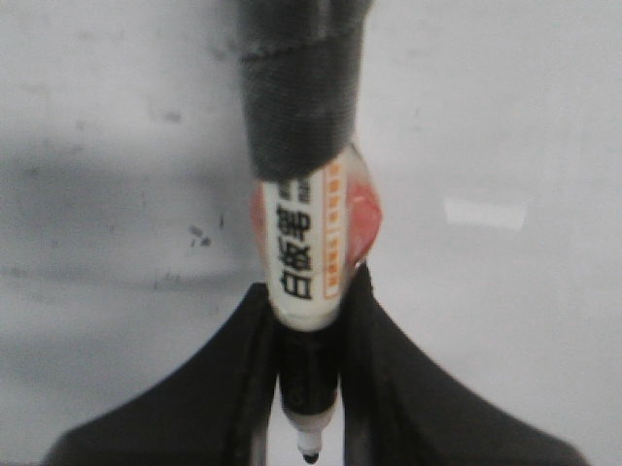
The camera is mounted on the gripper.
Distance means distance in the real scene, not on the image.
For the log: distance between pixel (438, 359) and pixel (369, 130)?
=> 9.6 cm.
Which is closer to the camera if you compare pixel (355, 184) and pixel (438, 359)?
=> Pixel (355, 184).
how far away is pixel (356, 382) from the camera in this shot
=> 9.4 cm.
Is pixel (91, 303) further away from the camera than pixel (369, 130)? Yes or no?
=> Yes.
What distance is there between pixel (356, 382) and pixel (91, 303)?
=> 10.8 cm.
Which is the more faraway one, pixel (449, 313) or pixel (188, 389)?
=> Pixel (449, 313).
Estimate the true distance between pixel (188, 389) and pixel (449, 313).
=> 10.4 cm.
